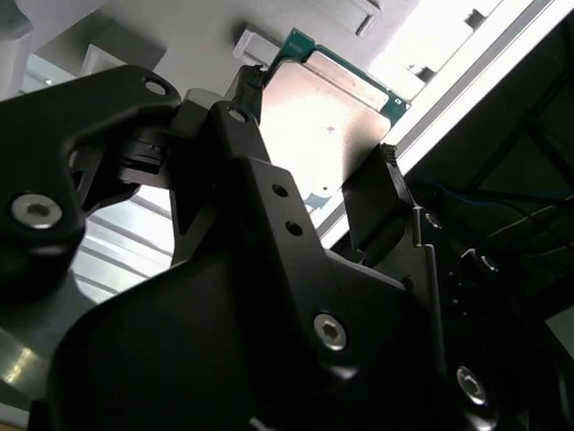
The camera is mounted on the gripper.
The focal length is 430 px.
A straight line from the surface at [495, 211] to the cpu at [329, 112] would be 1.34 m long.
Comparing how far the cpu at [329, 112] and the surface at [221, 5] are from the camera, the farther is the surface at [221, 5].
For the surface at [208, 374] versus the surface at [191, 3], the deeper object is the surface at [191, 3].
